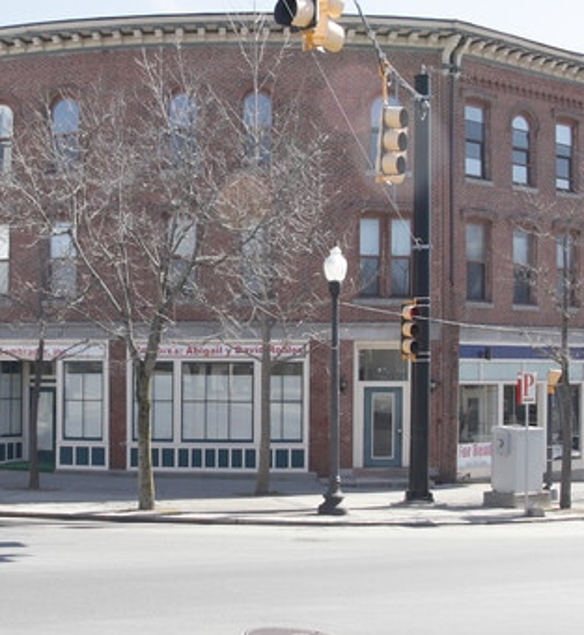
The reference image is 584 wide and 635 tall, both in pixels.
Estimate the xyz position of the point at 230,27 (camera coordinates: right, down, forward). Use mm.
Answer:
(-1432, -6794, 28155)

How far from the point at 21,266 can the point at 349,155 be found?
8634 millimetres

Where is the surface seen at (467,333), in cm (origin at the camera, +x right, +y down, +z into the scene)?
(429, 38, 3036)

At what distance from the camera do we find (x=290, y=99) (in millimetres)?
28050

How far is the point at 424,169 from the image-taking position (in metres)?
23.9

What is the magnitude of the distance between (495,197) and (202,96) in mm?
8034

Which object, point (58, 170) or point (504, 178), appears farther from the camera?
point (504, 178)

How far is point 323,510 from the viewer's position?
73.5 feet

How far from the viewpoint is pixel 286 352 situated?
27.4 m

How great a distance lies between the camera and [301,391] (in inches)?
1144

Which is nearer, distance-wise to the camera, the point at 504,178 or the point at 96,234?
the point at 96,234

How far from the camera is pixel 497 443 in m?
24.8

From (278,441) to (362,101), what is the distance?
8.34 meters

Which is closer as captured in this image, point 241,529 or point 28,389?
point 241,529

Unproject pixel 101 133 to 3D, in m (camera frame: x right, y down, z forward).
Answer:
(-4.16, -4.02, 26.28)

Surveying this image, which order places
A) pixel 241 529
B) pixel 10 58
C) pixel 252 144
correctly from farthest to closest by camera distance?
pixel 10 58, pixel 252 144, pixel 241 529

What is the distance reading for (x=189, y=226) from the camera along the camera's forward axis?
73.2 ft

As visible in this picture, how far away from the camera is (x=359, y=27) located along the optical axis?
2896cm

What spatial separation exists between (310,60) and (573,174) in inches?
351

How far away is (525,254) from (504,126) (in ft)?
11.2

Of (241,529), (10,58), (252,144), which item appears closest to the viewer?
(241,529)

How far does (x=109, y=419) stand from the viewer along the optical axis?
29.5 m

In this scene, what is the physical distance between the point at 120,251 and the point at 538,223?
12.0 metres
